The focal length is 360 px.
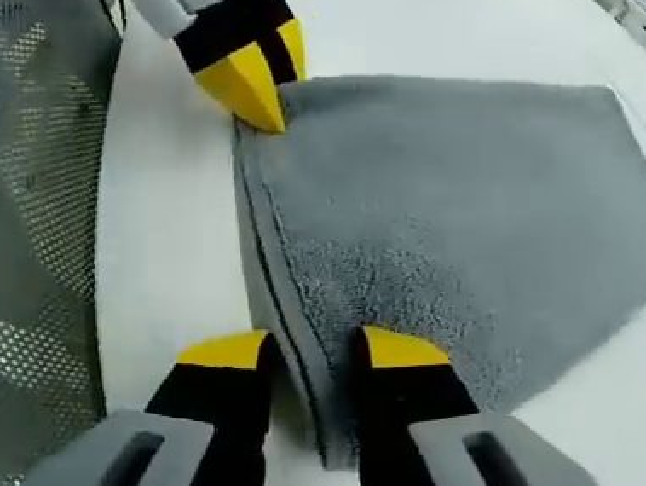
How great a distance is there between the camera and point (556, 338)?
0.143m

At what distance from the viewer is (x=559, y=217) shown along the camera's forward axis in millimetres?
177

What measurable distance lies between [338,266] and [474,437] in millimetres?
88

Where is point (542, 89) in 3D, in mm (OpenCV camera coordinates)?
(175, -109, 226)

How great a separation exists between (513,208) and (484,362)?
0.085 m

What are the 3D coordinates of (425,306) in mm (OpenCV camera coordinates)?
(40, 26, 138)

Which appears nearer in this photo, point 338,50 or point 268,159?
point 268,159

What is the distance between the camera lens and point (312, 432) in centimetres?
11.9

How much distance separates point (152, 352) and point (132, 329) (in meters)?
0.012

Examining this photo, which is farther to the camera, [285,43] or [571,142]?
[571,142]

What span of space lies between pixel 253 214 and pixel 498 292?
112 mm

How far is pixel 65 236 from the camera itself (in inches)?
5.04

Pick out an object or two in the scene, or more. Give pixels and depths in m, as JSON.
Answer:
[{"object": "towel", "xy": [474, 224], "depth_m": 0.162}]

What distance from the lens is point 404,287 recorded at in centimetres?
14.1

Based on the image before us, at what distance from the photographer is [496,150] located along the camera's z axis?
0.187 metres

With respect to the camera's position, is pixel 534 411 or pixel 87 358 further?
pixel 534 411

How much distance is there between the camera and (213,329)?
131 mm

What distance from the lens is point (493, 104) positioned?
0.657 feet
